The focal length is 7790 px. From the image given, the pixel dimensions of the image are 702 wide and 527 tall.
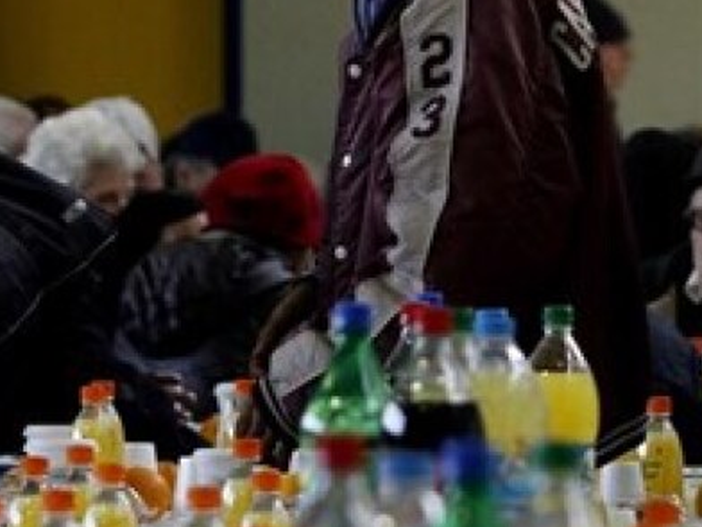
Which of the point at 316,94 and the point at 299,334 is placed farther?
the point at 316,94

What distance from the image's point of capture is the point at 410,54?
43.6 feet

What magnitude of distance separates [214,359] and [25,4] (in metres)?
10.6

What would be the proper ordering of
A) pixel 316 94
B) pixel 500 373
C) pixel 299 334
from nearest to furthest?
pixel 500 373 < pixel 299 334 < pixel 316 94

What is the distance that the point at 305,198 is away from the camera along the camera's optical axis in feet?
71.3

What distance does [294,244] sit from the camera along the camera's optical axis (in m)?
21.6

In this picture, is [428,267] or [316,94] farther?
[316,94]

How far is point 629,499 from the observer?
13.0 metres

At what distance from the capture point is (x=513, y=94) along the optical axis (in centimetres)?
1320

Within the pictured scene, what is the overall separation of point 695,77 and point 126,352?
399 inches

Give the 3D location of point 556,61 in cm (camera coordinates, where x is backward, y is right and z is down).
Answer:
(-1343, 35, -35)

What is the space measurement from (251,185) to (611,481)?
851 centimetres

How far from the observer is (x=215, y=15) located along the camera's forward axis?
31748mm

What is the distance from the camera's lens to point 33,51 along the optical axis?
3167cm

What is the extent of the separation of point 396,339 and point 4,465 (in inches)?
210

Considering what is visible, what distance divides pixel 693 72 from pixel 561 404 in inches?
713

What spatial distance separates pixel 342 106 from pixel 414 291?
0.67 metres

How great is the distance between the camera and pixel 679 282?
67.8 feet

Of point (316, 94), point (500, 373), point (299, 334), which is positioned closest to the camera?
point (500, 373)

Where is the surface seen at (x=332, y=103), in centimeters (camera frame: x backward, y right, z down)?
(-3081, -7, -63)

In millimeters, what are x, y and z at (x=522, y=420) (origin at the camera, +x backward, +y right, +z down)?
(-11246, 247, 226)

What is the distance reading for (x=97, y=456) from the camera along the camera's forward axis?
14.0 metres
